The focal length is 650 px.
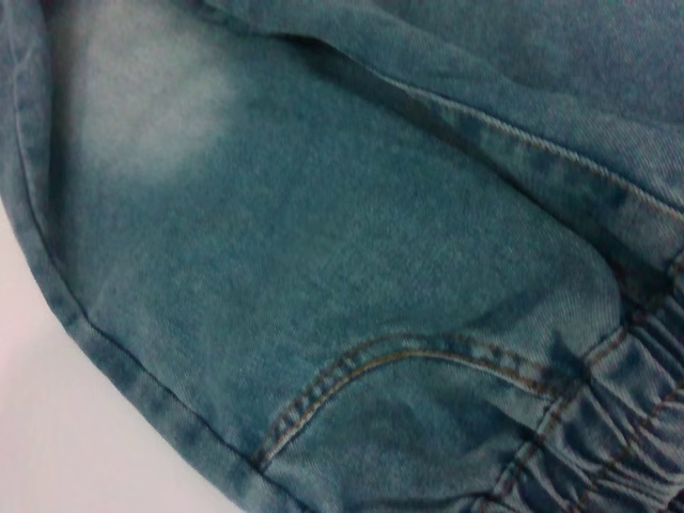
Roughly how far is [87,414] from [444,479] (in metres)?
0.159

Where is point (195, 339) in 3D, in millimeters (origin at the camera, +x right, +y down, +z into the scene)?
(-66, 35, 278)

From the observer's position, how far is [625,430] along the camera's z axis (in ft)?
0.694

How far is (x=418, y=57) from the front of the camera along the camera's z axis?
26.1 centimetres

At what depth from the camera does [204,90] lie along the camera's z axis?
0.310 m

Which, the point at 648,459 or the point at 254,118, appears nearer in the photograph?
the point at 648,459

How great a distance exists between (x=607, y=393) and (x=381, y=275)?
3.63 inches

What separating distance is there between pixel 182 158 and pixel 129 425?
0.402 feet

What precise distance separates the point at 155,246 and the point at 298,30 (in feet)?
0.381

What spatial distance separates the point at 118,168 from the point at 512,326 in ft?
0.663

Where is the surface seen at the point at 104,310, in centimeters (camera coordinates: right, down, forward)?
(-11.3, 2.4, 29.9)

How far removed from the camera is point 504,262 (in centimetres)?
24.0

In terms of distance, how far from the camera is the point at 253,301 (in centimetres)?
27.4

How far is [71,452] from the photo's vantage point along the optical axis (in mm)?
283

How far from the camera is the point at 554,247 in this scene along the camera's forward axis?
234mm

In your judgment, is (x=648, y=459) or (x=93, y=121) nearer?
(x=648, y=459)

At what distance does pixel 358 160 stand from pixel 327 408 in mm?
103

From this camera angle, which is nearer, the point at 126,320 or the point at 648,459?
the point at 648,459

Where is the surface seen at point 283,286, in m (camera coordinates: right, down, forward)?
(-0.028, 0.012, 0.271)

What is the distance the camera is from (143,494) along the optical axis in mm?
266

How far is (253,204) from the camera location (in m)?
0.288
